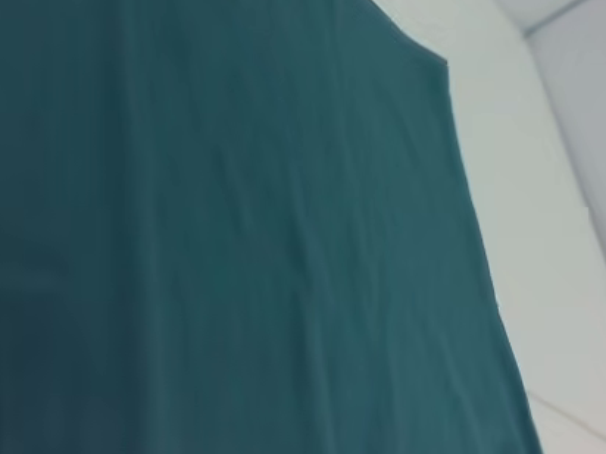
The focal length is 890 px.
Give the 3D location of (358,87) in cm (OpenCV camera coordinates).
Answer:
(3.8, -9.5, 60.6)

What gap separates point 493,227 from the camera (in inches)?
28.19

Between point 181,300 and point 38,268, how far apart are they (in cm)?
7.0

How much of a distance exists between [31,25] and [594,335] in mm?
617

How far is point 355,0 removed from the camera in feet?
2.185

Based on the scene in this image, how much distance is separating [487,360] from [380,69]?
0.726 ft

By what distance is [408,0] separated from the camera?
78.9 cm

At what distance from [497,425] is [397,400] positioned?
0.113 meters

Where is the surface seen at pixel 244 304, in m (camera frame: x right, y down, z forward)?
(-0.026, 0.034, 0.396)

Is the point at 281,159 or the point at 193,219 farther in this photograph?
the point at 281,159

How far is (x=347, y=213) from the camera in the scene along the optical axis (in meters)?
0.516

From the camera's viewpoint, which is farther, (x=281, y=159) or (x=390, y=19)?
(x=390, y=19)

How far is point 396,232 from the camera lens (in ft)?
1.830

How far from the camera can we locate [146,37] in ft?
1.379

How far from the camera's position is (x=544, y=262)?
78.9cm

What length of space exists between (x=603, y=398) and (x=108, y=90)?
0.542 metres

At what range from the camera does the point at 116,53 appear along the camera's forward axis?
39.7 cm

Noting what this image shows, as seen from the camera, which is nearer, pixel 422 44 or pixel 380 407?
pixel 380 407

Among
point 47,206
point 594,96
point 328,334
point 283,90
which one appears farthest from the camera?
point 594,96

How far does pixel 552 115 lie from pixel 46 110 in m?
0.819

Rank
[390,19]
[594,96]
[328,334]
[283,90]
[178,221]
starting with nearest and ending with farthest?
[178,221] < [328,334] < [283,90] < [390,19] < [594,96]

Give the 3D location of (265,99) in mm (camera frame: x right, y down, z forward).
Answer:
(-21, -71, 492)

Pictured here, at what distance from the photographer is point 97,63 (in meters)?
0.383
